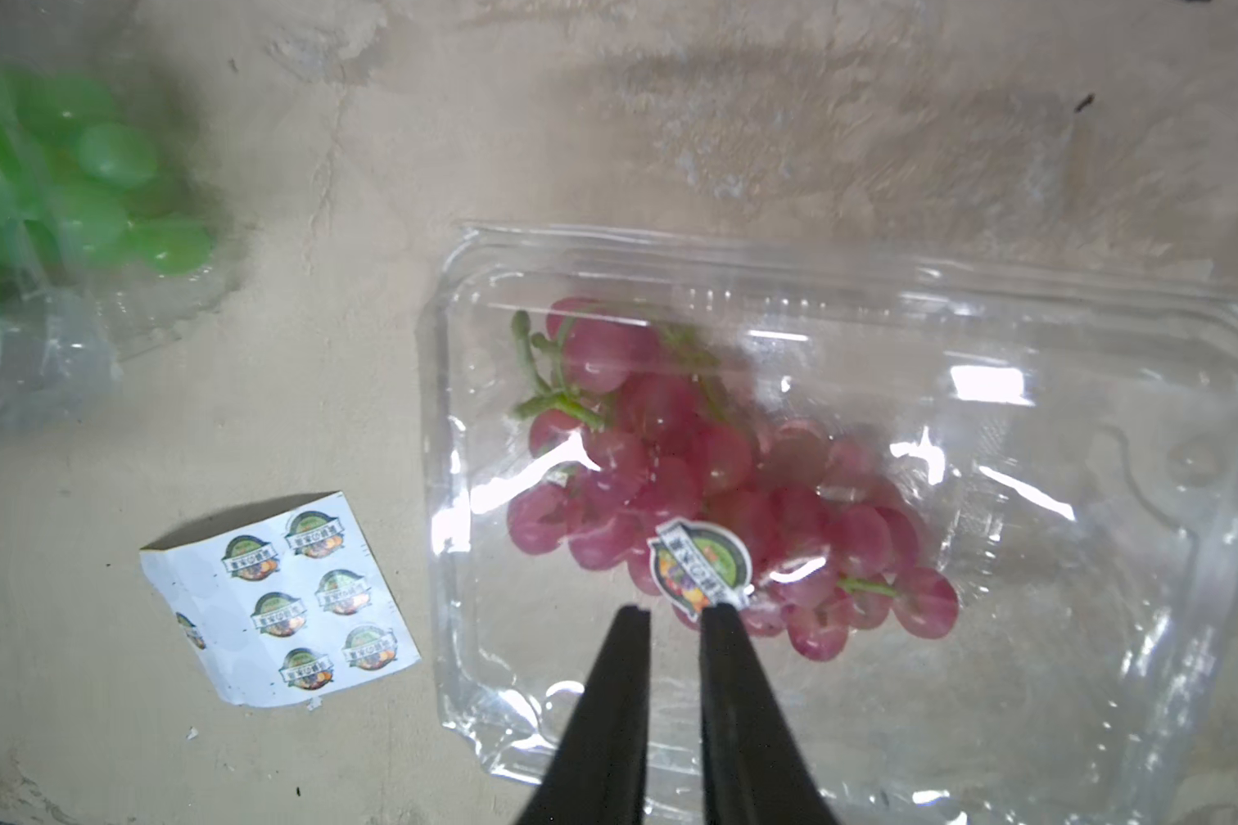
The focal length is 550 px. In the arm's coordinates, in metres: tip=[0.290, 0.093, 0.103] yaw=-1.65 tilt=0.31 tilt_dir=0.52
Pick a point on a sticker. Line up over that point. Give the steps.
Sticker: pixel (700, 566)
Spot straight below the gripper: (721, 464)
Offset right in the picture: about -0.003 m
Offset up in the picture: about -0.023 m
Picture right, in the arm's axes = (cos(yaw), sin(yaw)) = (cos(-1.65), sin(-1.65)) = (-0.079, -0.997)
Picture up, in the arm's axes = (-sin(yaw), cos(yaw)) = (0.997, -0.079)
Move = offset right * picture right + offset up * picture up = -0.003 * (-0.079, -0.997) + (-0.023) * (0.997, -0.079) = (-0.023, 0.005) m
Target = tip + move = (0.290, 0.093) + (-0.023, 0.005) = (0.267, 0.098) m
Distance to move = sqrt((-0.023)^2 + 0.005^2) = 0.024 m
Lined up before moving (within 0.02 m)? 0.024 >= 0.02, so no
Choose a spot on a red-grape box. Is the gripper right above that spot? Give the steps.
Red-grape box: pixel (1005, 480)
Spot straight below the gripper: (721, 464)
Offset right in the picture: about 0.087 m
Offset up in the picture: about -0.009 m
Picture right, in the arm's axes = (cos(yaw), sin(yaw)) = (cos(-1.65), sin(-1.65)) = (-0.079, -0.997)
Picture up, in the arm's axes = (-sin(yaw), cos(yaw)) = (0.997, -0.079)
Move = offset right * picture right + offset up * picture up = 0.087 * (-0.079, -0.997) + (-0.009) * (0.997, -0.079) = (-0.016, -0.086) m
Target = tip + move = (0.290, 0.093) + (-0.016, -0.086) = (0.274, 0.007) m
Distance to move = sqrt((-0.016)^2 + (-0.086)^2) = 0.087 m
Lined up (within 0.02 m)? 0.087 >= 0.02, so no
